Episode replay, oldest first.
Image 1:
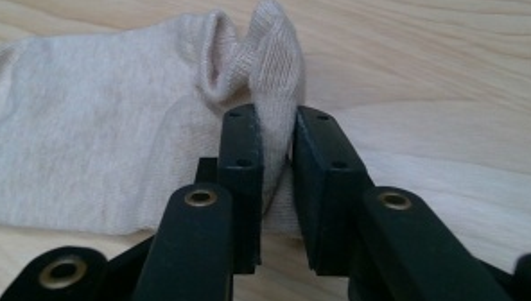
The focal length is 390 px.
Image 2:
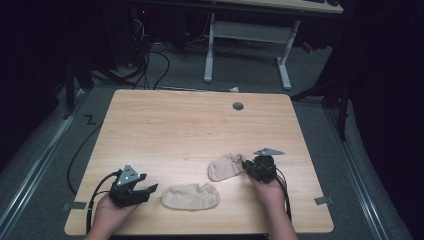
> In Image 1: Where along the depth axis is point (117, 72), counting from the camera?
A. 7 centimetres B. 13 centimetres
B. 13 centimetres
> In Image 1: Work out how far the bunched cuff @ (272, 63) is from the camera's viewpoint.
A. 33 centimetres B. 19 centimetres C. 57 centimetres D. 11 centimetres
D. 11 centimetres
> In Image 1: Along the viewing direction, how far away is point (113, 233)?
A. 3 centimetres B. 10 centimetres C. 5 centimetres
B. 10 centimetres
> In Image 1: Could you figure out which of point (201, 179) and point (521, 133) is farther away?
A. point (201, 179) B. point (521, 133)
B. point (521, 133)
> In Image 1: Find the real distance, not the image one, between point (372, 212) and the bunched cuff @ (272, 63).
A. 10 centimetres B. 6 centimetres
B. 6 centimetres
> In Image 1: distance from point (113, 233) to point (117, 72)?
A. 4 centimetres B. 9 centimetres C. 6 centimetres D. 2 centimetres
C. 6 centimetres
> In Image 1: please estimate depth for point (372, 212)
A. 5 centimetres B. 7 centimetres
B. 7 centimetres
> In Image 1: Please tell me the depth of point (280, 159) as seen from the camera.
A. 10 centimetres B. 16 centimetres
A. 10 centimetres
